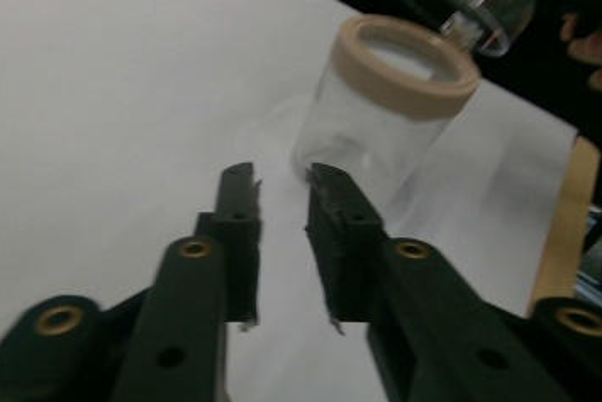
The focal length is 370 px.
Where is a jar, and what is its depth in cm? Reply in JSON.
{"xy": [377, 128], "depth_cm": 19.1}
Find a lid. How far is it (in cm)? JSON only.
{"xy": [485, 19], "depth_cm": 20.3}
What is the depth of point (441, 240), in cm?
24.5
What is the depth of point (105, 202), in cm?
20.3
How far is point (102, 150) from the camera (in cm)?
22.7
